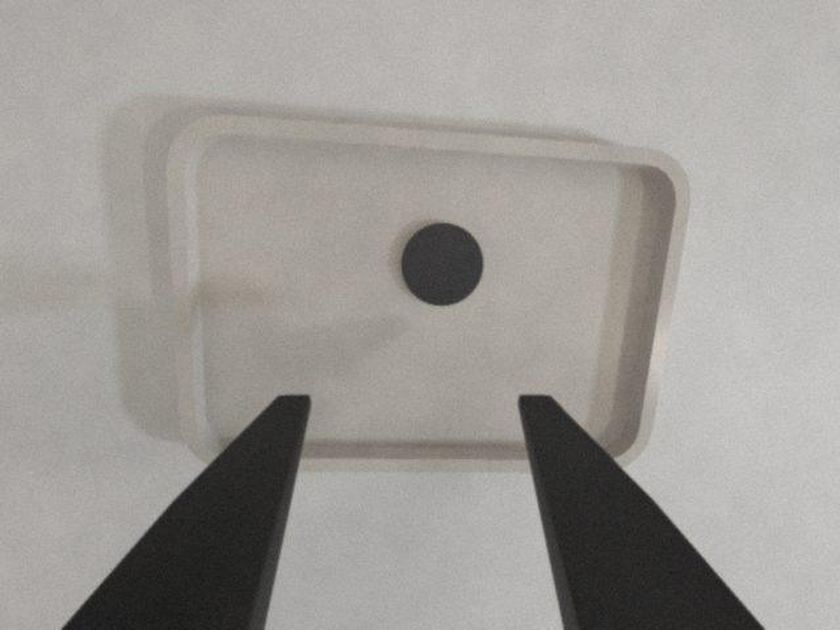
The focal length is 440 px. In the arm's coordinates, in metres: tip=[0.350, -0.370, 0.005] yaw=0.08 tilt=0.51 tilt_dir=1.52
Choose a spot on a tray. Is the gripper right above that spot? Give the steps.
Tray: pixel (387, 357)
Spot straight below the gripper: (407, 359)
Offset right in the picture ≈ -0.006 m
Offset up in the picture ≈ 0.001 m
Picture right, in the arm's axes = (cos(yaw), sin(yaw)) = (cos(0.08), sin(0.08)) = (0.997, 0.080)
Picture up, in the arm's axes = (-sin(yaw), cos(yaw)) = (-0.080, 0.997)
Move = offset right × picture right + offset up × picture up = -0.006 × (0.997, 0.080) + 0.001 × (-0.080, 0.997) = (-0.006, 0.001) m
Goal = tip + move = (0.350, -0.370) + (-0.006, 0.001) = (0.344, -0.369) m
Length of the move = √((-0.006)² + 0.001²) = 0.006 m
Lined up (within 0.02 m)? 0.006 < 0.02, so yes
